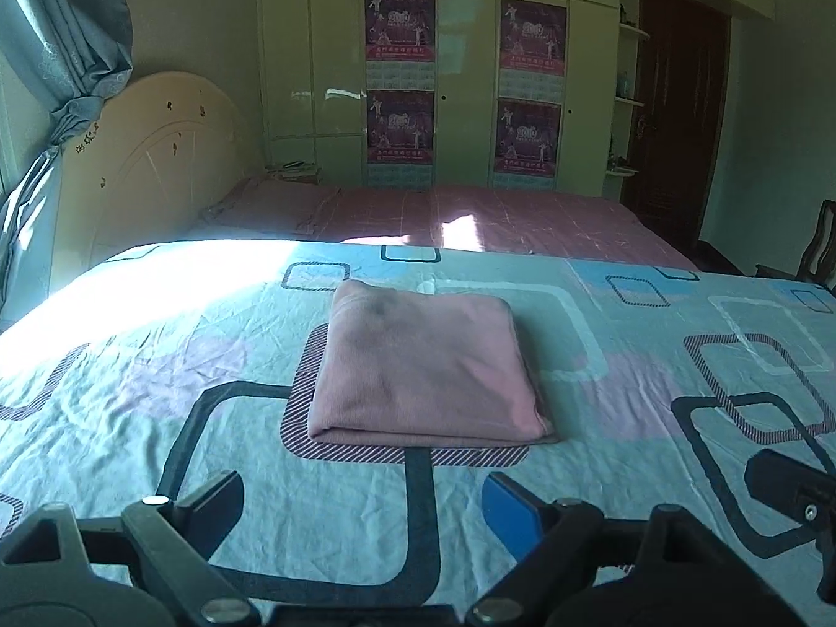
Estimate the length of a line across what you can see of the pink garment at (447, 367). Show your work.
True span ≈ 24.4 cm
Opposite edges: (323, 360), (526, 372)
Apparent span = √((526 - 323)² + (372 - 360)²) = 203 px
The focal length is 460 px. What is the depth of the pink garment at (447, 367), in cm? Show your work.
Depth = focal length × true span / apparent span = 460 × 24.4 / 203 = 55.3 cm
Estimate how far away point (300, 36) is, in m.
2.11
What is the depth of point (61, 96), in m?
0.82
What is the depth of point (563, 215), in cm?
178.7
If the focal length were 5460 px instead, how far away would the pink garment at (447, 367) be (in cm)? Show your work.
Depth = focal length × true span / apparent span = 5460 × 24.4 / 203 = 656.3 cm
